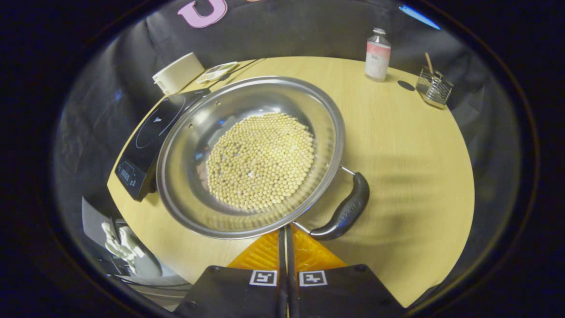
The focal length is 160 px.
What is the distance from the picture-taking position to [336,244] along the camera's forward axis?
157mm

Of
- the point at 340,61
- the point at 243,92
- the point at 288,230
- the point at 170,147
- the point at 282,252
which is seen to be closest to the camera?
the point at 282,252

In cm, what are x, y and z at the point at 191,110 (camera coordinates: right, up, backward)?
(-16.8, 10.2, -23.6)

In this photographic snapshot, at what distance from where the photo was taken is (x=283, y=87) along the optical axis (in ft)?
0.743

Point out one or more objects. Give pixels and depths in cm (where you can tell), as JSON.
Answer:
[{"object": "induction cooktop", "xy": [143, 147]}, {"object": "table", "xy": [412, 147], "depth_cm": 20.4}, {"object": "pot", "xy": [189, 181], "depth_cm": 21.4}]

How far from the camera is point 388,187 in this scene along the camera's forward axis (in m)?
0.181

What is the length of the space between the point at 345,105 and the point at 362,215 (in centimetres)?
23.8

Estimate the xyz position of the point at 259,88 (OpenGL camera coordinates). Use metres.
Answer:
(-0.040, 0.139, -0.242)

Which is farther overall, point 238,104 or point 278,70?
point 278,70

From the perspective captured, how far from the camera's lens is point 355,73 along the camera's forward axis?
1.162 feet

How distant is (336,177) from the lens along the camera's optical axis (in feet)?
0.676

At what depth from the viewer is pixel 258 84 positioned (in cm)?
23.7

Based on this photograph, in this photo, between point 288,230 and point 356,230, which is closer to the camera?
point 288,230

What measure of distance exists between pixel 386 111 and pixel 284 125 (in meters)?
0.219

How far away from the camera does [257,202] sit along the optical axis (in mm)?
197

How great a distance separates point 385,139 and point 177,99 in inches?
20.46

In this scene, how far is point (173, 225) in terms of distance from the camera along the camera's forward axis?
0.206 metres

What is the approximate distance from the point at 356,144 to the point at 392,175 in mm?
80
